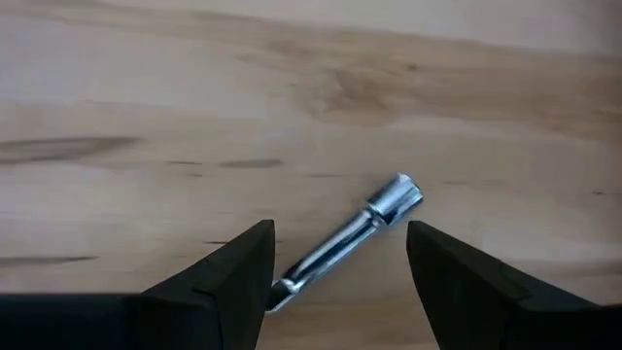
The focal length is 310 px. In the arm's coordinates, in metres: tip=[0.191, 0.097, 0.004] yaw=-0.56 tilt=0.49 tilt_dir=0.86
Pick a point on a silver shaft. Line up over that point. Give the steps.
Silver shaft: pixel (398, 197)
Spot straight below the gripper: (337, 229)
Error right in the image ≈ 0.024 m
Error up in the image ≈ 0.011 m
Image right, in the arm's axes = (cos(yaw), sin(yaw)) = (cos(-0.56), sin(-0.56)) = (0.847, -0.531)
Image up, in the arm's axes = (-sin(yaw), cos(yaw)) = (0.531, 0.847)
Move = error right * image right + error up * image up = 0.024 * (0.847, -0.531) + 0.011 * (0.531, 0.847) = (0.026, -0.003) m
New position = tip + move = (0.191, 0.097) + (0.026, -0.003) = (0.217, 0.094) m
Distance to move = sqrt(0.026^2 + (-0.003)^2) = 0.026 m
Already lined up (within 0.02 m)? 0.026 >= 0.02, so no
